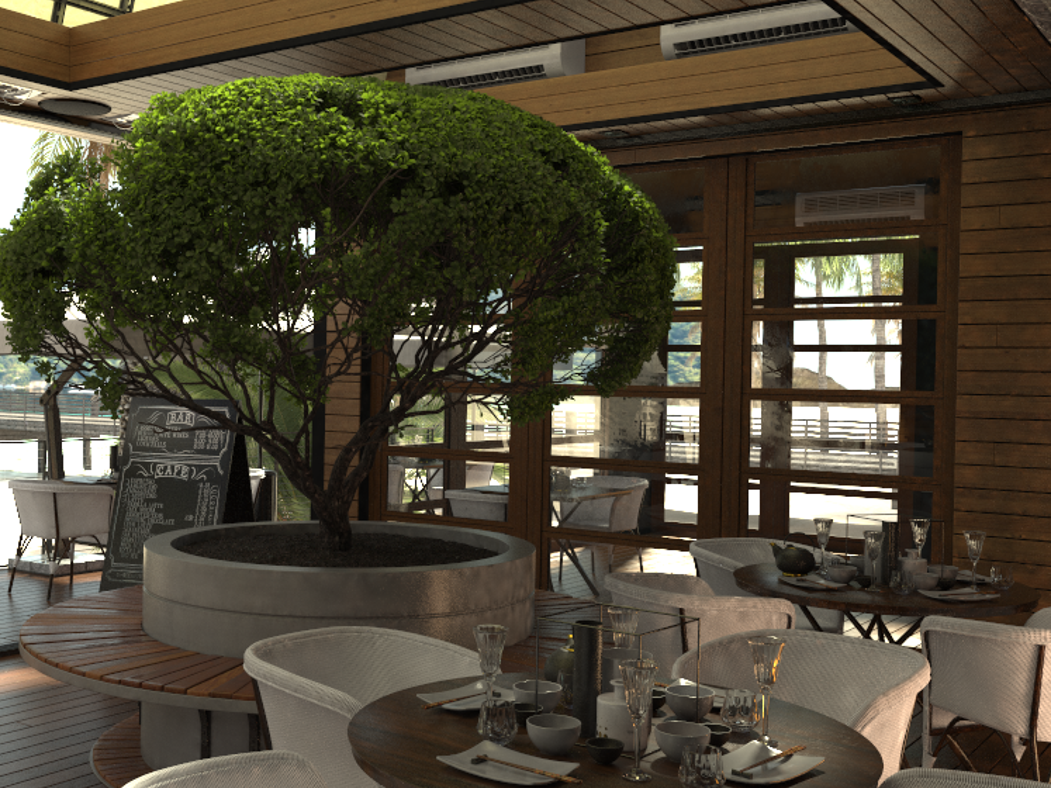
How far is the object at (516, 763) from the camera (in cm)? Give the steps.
Edges: (438, 756), (577, 781)
True span ≈ 28.2 cm
Span in the image = √((577 − 438)² + (781 − 756)²) = 141 px
Focal length ≈ 1250 px
Distance = focal length × true span ÷ span in the image = 1250 × 28.2 ÷ 141 = 250.0 cm
